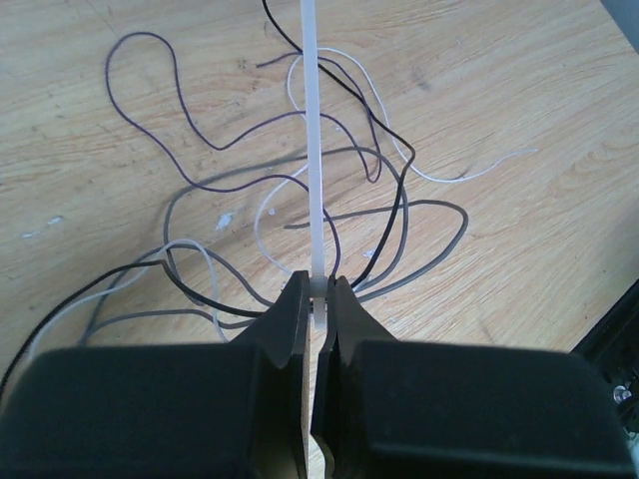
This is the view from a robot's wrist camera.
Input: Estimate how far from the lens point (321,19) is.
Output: Approximately 34.3 centimetres.
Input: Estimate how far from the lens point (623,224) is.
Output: Approximately 39.0 centimetres.
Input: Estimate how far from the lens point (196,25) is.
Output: Approximately 30.7 centimetres.
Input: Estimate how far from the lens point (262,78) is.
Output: Approximately 31.3 centimetres.
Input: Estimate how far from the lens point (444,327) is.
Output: Approximately 30.8 centimetres.
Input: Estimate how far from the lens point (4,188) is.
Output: Approximately 24.3 centimetres.
